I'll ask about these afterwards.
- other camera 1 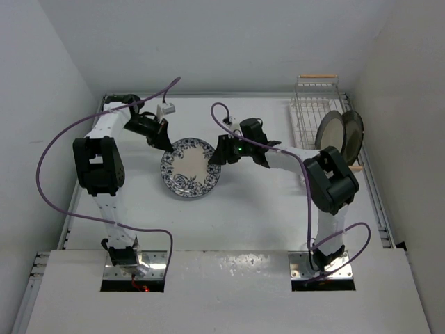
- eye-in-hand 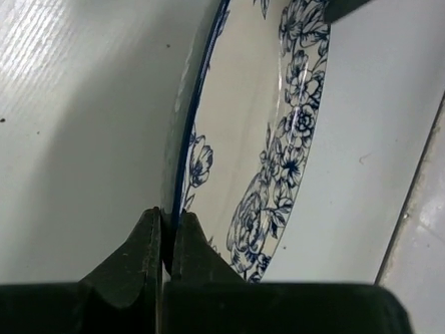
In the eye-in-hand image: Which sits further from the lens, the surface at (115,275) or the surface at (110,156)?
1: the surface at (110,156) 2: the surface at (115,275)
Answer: 1
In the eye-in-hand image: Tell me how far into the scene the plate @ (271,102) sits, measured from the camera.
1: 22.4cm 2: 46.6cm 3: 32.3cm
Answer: 1
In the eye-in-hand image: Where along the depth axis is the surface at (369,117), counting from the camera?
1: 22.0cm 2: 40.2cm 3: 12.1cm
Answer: 2
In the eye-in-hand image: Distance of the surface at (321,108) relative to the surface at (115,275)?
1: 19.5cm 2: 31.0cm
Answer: 2
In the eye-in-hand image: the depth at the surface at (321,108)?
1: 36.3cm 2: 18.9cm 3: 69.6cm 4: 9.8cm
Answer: 1
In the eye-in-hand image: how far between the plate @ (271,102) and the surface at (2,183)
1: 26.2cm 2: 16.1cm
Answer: 2
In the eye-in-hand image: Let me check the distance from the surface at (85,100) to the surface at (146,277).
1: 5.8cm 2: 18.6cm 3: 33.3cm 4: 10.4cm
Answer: 2
